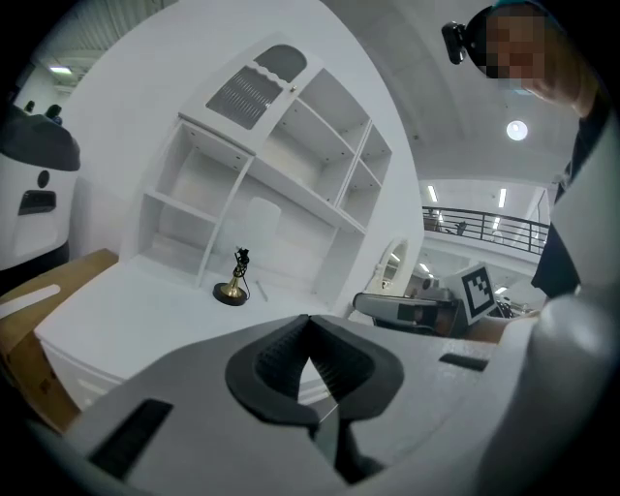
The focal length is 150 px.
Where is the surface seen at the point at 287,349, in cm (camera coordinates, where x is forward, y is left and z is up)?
(7.7, 1.4, -6.2)

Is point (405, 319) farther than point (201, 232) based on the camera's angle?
No

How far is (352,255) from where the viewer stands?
86.3 centimetres

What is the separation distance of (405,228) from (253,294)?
1779 millimetres

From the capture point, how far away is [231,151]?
414 millimetres

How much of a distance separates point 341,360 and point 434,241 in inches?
218.47

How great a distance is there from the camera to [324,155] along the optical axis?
767 mm

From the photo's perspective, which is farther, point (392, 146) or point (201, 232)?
point (392, 146)

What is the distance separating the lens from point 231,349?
0.06 meters

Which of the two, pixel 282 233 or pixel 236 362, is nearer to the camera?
pixel 236 362

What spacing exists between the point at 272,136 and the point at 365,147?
0.67 meters

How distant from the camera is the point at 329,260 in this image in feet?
3.24

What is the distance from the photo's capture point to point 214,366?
1.76 inches

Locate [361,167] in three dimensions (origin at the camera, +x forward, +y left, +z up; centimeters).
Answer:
(72.7, -28.1, 44.6)

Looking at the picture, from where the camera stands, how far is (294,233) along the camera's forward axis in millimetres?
862

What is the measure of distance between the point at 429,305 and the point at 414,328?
0.132 ft

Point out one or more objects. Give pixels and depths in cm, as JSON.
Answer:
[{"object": "lamp", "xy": [234, 283], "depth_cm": 49.4}]

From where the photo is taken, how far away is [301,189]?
0.58m
